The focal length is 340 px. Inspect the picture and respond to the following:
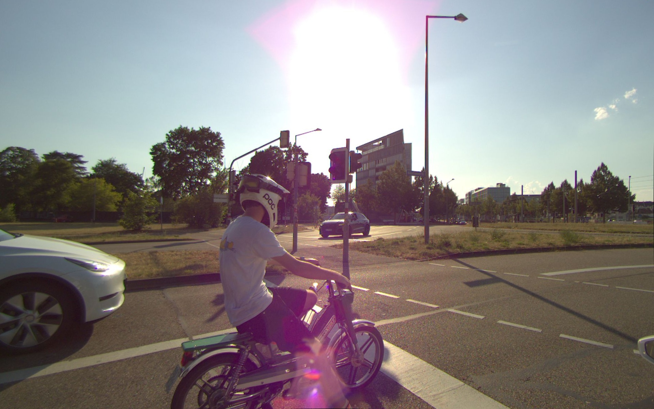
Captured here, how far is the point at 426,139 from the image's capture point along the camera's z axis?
47.0 ft

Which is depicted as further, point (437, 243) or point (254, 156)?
point (254, 156)

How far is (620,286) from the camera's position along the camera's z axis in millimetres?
6601

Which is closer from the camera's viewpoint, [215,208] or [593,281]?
[593,281]

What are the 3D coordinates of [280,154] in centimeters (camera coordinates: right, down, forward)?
(-988, -1020, 6810)

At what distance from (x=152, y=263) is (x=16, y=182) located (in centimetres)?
8301

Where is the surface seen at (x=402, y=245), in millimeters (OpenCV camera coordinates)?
(2769, 1385, 12680)

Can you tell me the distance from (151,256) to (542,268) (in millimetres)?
10319

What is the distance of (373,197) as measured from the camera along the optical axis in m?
64.9

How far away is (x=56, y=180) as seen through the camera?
67.1 m

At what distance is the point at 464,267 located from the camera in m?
8.62

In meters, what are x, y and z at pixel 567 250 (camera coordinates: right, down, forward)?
(8.95, 1.55, 12.61)

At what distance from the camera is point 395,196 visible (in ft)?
224

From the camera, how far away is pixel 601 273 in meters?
7.98

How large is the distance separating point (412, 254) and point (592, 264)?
4847 millimetres

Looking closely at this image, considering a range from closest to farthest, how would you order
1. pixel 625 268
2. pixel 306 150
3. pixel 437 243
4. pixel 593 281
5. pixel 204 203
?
1. pixel 593 281
2. pixel 625 268
3. pixel 437 243
4. pixel 204 203
5. pixel 306 150

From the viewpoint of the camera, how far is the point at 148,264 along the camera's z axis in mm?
7912

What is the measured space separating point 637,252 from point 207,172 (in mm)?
79384

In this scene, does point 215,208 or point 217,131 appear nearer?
point 215,208

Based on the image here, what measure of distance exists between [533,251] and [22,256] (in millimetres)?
13619

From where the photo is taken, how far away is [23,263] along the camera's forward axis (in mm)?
3305

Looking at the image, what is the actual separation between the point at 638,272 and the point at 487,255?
3614 millimetres

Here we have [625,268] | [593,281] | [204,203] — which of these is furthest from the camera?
[204,203]
